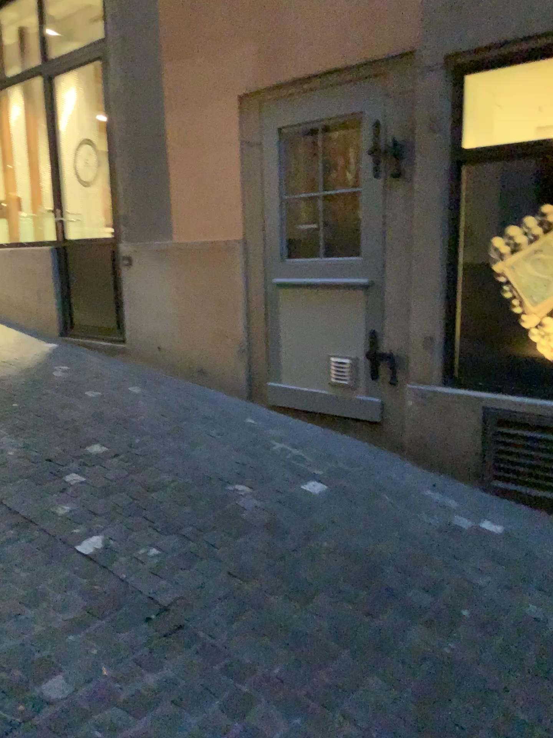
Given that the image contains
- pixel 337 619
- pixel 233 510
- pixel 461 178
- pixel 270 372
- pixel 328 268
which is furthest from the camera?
pixel 270 372

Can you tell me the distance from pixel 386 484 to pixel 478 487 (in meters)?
0.48

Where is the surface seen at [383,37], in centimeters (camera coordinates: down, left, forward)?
(-170, -57, 321)

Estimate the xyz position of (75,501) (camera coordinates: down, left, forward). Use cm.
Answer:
(65, 93, 282)

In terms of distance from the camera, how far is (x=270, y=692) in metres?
1.80

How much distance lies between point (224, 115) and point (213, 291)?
1169mm

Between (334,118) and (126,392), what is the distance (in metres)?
2.27

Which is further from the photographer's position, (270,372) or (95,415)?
(270,372)

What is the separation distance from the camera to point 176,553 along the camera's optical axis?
2.46 metres

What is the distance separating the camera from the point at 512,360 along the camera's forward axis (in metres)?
3.14

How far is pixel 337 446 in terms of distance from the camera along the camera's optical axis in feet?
11.9

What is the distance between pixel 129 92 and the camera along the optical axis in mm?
4637

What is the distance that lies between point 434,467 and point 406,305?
0.91 m

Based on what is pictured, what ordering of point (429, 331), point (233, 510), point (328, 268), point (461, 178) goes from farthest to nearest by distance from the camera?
point (328, 268)
point (429, 331)
point (461, 178)
point (233, 510)

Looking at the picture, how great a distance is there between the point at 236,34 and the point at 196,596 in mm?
3358

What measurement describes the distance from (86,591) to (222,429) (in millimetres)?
1658

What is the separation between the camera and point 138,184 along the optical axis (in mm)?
4719

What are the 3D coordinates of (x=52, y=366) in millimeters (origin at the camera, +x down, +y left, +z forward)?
(42, 1772, 4828)

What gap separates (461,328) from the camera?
3256mm

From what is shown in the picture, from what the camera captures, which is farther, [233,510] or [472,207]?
[472,207]

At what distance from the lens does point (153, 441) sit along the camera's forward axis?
139 inches

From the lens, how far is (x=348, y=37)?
3348 millimetres

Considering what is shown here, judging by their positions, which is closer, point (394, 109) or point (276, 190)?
point (394, 109)
